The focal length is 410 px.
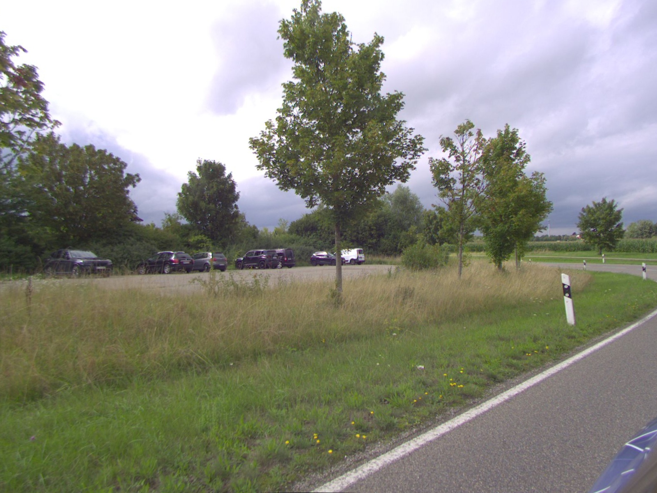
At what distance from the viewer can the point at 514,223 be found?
67.9 feet

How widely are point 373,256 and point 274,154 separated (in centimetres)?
3964

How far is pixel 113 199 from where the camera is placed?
105 ft

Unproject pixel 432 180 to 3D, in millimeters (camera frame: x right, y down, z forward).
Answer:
(4264, -2595, 16915)

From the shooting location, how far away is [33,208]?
29116 mm

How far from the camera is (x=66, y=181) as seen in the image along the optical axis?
28.4m

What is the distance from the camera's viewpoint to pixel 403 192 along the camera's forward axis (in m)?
59.8

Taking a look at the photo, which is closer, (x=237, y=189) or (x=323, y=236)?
(x=237, y=189)

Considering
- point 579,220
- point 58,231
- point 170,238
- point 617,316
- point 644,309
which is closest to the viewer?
point 617,316

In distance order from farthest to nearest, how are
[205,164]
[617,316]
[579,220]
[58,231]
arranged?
[579,220], [205,164], [58,231], [617,316]

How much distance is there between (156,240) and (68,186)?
316 inches

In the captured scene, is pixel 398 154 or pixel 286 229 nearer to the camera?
pixel 398 154

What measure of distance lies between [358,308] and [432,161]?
9539 millimetres

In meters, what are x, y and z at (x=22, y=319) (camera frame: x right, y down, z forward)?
(-5.26, 1.20, 6.79)

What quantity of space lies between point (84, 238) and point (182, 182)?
1318 cm

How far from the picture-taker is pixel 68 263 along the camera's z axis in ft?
71.3

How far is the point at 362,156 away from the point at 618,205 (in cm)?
6609

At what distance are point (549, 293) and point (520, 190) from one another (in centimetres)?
720

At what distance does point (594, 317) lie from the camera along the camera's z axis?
882cm

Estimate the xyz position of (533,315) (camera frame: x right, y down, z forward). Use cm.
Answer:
(472, 153, 965)

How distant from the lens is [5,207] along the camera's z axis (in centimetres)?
2557

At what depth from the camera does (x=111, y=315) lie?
715cm

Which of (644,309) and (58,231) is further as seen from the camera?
(58,231)
